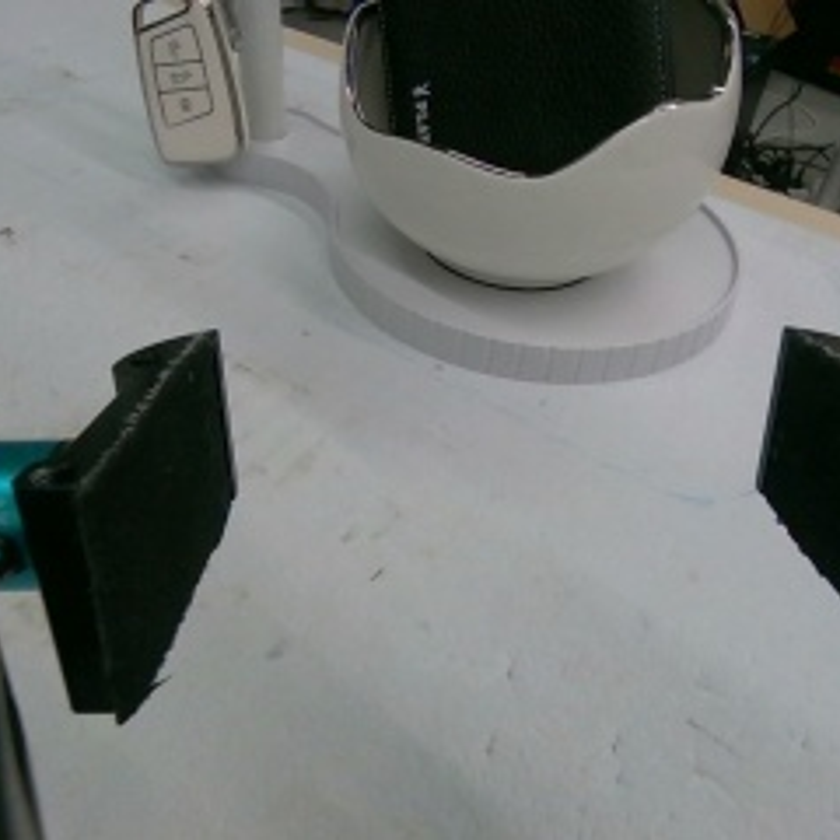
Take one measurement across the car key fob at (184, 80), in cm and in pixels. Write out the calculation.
Physical size ≈ 3.9 cm
Opposite edges: (143, 87), (237, 73)
Size in pixels = √((237 − 143)² + (87 − 73)²) = 95 px
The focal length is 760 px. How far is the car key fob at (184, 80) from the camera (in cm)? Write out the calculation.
Distance = focal length × physical size / size in pixels = 760 × 3.9 / 95 = 31.2 cm
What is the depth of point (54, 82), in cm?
42.4
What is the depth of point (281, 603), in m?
0.190
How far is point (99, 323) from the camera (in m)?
0.266
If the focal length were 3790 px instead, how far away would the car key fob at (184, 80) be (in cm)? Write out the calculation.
Distance = focal length × physical size / size in pixels = 3790 × 3.9 / 95 = 155.6 cm
